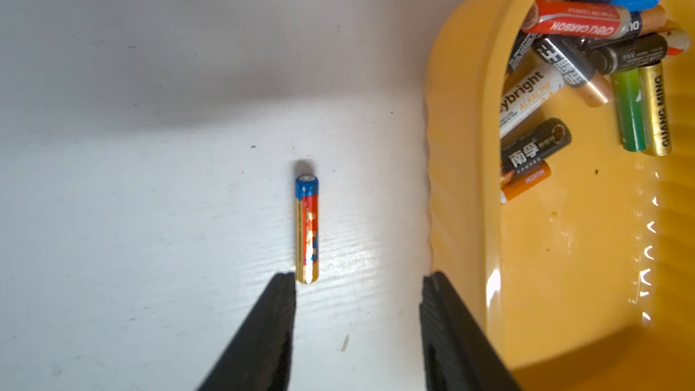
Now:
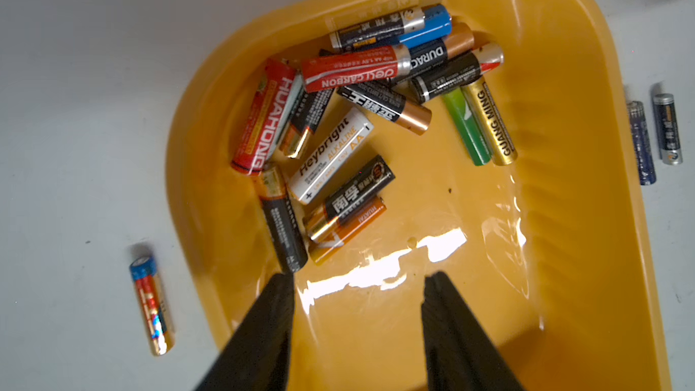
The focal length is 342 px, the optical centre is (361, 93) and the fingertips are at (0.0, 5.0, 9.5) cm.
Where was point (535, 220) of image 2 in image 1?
[669, 218]
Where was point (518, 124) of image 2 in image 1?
[679, 118]
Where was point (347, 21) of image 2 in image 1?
out of view
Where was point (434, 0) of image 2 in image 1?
out of view
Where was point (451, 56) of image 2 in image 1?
[641, 34]
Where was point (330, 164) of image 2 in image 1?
[521, 115]
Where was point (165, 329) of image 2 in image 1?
[316, 257]
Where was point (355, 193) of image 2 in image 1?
[534, 151]
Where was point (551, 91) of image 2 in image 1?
out of view
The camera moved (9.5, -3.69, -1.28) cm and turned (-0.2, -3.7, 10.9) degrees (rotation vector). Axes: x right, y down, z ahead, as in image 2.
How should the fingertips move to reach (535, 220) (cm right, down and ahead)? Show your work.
Match in image 1: (669, 218)
Lens distortion: small
With the camera's turn undone = (669, 218) rotated by (0.2, 3.7, -10.9) degrees = (731, 158)
Shift in x = 731 - 535 = 196 px
Pixels from centre = 731 - 361 = 370 px
Depth = (focal length * move right - pixels from centre * move ahead) / shift = (342 * 9.5 - 370 * (-1.28)) / 196 = (3249 - (-473.6)) / 196 = 3722.6 / 196 = 19.0 cm
Right of the camera: about 9.7 cm
Down from the camera: about 6.6 cm
From the fingertips = (right, down, depth) - fingertips = (9.7, 6.6, 19.0) - (0.0, 5.0, 9.5) = (9.7, 1.6, 9.5) cm
Is that point where the fingertips would close? no
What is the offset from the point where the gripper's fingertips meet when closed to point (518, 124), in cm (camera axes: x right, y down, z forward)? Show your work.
Match in image 1: (679, 118)
Lens distortion: small
With the camera's turn undone = (679, 118) rotated by (0.2, 3.7, -10.9) degrees = (722, 52)
Shift in x = 722 - 518 = 204 px
Pixels from centre = 722 - 361 = 361 px
Depth = (focal length * move right - pixels from centre * move ahead) / shift = (342 * 9.5 - 361 * (-1.28)) / 204 = (3249 - (-462.08)) / 204 = 3711.08 / 204 = 18.2 cm
Right of the camera = (x - centre x) * depth / focal length = (518 - 361) * 18.2 / 342 = 8.4 cm
Down from the camera = (y - centre y) * depth / focal length = (124 - 93) * 18.2 / 342 = 1.6 cm
From the fingertips = (right, down, depth) - fingertips = (8.4, 1.6, 18.2) - (0.0, 5.0, 9.5) = (8.4, -3.4, 8.7) cm
Is that point where the fingertips would close? no
